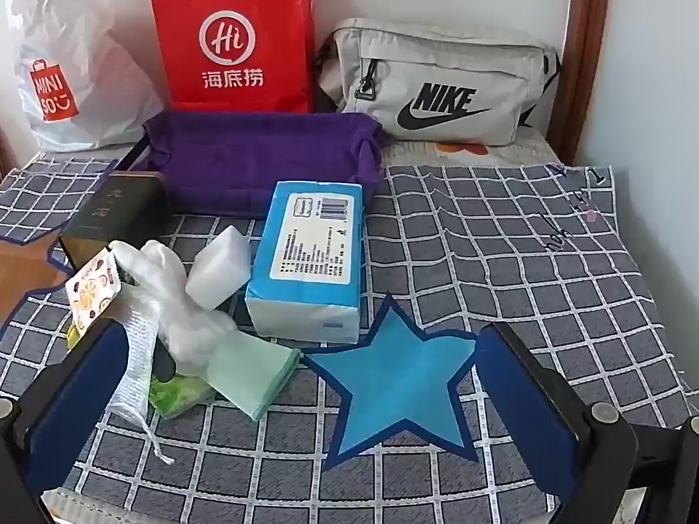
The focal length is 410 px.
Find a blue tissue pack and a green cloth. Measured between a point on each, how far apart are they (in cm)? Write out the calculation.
Blue tissue pack: pixel (302, 291), depth ≈ 31.1 cm
Green cloth: pixel (247, 368), depth ≈ 28.9 cm
Gap in the image plane ≈ 7.0 cm
Depth gap = 31.1 − 28.9 = 2.2 cm
Total distance = √(gap in the image plane² + depth gap²) = √(7.0² + 2.2²) = 7.3 cm
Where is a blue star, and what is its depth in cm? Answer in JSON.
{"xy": [398, 380], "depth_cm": 29.5}
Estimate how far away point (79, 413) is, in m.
0.074
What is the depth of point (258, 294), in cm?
31.1
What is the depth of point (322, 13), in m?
0.641
